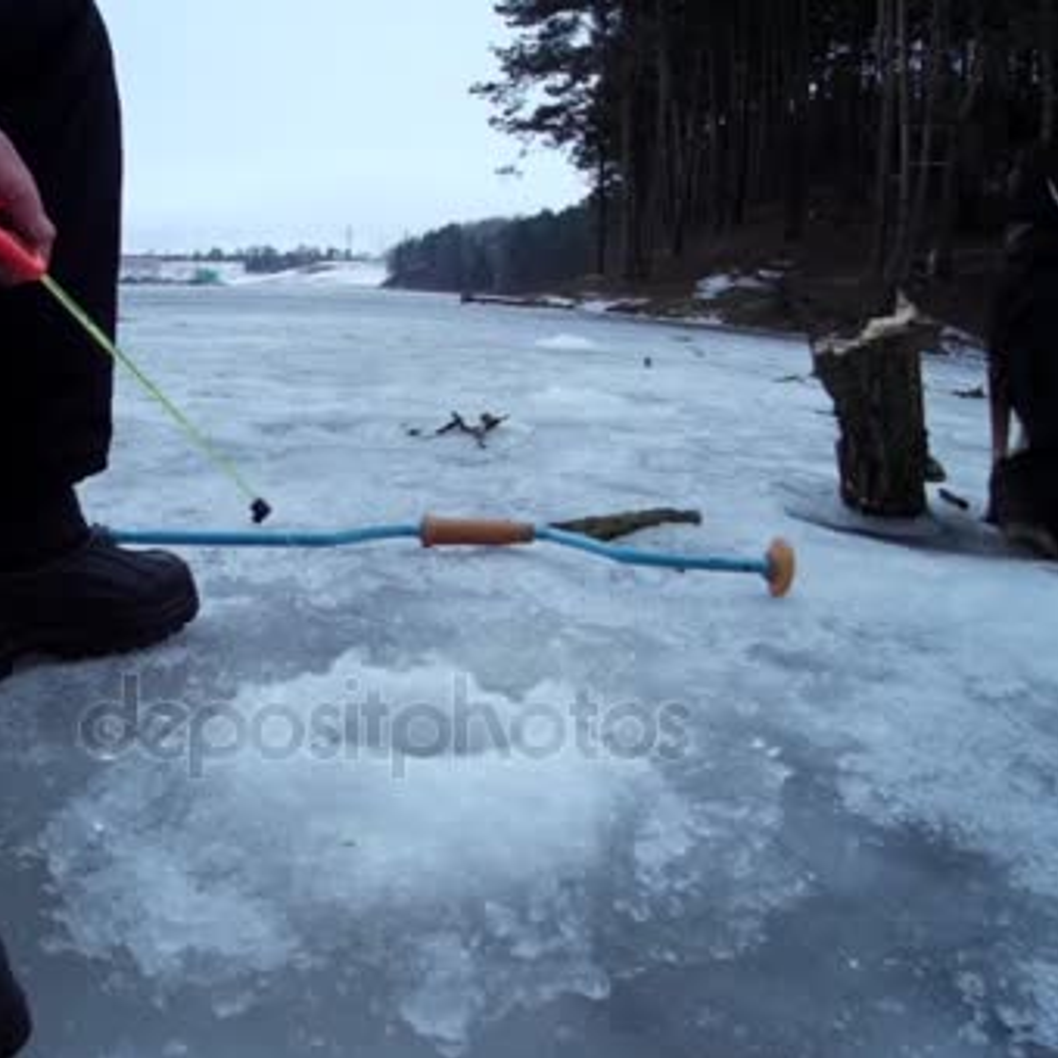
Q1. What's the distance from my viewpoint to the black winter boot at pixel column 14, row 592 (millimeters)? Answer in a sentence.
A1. The camera sees the black winter boot at pixel column 14, row 592 at a depth of 1087 millimeters.

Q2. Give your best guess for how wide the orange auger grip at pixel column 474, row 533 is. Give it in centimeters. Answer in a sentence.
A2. Measured across, the orange auger grip at pixel column 474, row 533 comes to 3.2 centimeters.

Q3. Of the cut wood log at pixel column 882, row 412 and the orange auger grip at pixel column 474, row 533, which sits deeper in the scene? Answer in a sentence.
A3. Looking at the cut wood log at pixel column 882, row 412 and the orange auger grip at pixel column 474, row 533, the one further back is the cut wood log.

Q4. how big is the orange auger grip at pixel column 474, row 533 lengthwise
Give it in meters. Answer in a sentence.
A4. The estimated length of the orange auger grip at pixel column 474, row 533 is 0.133 meters.

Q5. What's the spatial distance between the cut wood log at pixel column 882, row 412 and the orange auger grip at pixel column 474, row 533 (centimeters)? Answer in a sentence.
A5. The distance from the cut wood log at pixel column 882, row 412 to the orange auger grip at pixel column 474, row 533 is 70.1 centimeters.

